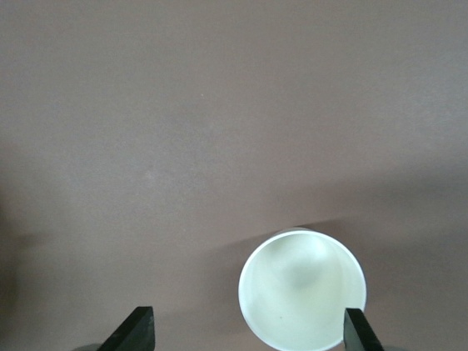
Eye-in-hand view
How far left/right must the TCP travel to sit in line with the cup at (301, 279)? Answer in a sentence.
Taken left-right from the claw, the cup at (301, 279) is located 37mm right.
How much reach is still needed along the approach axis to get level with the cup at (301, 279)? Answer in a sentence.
In the gripper's forward direction, the gap from the tips to the cup at (301, 279) measures 110mm.
